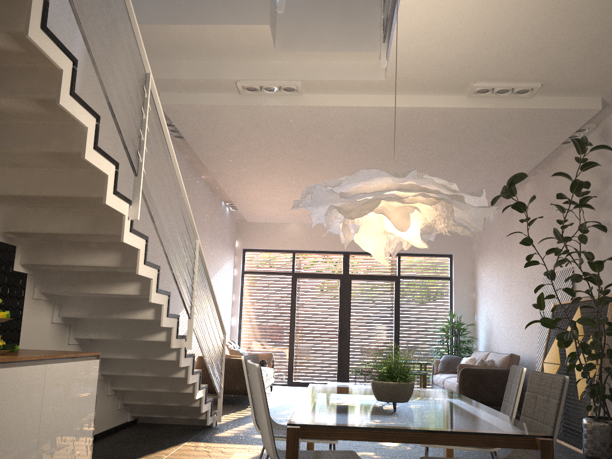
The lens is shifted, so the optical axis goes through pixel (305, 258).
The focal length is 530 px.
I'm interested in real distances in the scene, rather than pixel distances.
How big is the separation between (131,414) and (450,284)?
751 centimetres

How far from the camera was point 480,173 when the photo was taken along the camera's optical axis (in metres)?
7.49

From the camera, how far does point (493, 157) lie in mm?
6823

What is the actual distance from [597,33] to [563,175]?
1451 mm

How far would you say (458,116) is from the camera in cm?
562

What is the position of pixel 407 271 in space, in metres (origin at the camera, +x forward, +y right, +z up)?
(11.47, 2.21, -0.28)

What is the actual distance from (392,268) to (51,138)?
30.4 ft

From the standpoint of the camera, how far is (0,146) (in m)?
2.87

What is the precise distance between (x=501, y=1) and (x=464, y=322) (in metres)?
8.07

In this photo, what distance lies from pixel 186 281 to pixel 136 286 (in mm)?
664

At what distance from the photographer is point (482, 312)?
1052cm

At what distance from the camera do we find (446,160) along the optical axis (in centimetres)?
700

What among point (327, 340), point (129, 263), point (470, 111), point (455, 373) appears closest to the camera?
point (129, 263)

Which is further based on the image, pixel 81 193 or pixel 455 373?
pixel 455 373

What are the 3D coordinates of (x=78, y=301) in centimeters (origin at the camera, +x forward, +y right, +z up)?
(423, -182, -34)

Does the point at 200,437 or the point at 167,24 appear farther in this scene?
the point at 200,437

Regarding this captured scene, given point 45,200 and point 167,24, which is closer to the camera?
point 45,200

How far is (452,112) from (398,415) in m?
4.03

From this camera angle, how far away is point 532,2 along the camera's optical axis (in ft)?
12.8

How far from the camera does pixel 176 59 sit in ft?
17.4

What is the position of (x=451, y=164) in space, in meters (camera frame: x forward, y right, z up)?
(7.13, 1.96, 1.27)

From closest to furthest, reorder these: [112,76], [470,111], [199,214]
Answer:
[112,76] → [470,111] → [199,214]

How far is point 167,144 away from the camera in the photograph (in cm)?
392
